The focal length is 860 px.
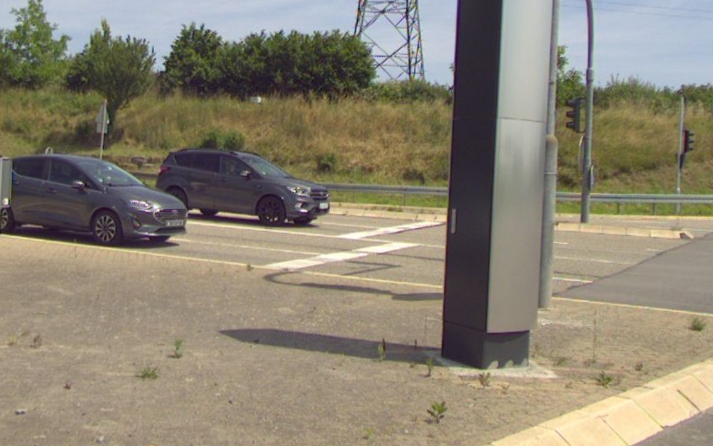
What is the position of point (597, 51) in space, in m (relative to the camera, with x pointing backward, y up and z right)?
(-23.76, 4.26, 5.98)

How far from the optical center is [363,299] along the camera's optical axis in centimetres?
874

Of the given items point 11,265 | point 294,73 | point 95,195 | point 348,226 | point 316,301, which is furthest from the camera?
point 294,73

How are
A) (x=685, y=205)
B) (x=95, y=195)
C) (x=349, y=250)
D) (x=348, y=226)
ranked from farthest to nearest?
(x=685, y=205)
(x=348, y=226)
(x=349, y=250)
(x=95, y=195)

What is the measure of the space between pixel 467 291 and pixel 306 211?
544 inches

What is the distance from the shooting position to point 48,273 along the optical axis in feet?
30.0

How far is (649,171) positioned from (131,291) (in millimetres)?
35810

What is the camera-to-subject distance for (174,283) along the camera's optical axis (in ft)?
29.6

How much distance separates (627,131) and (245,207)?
2769 centimetres

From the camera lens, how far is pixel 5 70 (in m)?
51.8

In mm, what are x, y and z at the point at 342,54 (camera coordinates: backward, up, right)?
(-46499, 8627, -813)

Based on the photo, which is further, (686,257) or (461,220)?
(686,257)

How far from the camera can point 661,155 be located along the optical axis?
137 feet

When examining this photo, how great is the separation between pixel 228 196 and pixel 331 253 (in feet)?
21.3

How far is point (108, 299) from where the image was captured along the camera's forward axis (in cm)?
775

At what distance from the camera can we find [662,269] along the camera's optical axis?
48.3 feet

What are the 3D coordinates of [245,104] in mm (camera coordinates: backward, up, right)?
(-45794, 6104, -5857)

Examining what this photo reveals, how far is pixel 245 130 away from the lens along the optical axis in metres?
44.1

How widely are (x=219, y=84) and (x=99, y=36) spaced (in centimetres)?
726

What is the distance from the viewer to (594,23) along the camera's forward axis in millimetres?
23421

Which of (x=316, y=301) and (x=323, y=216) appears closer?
(x=316, y=301)

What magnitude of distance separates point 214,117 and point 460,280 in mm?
40548

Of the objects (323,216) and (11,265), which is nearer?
(11,265)
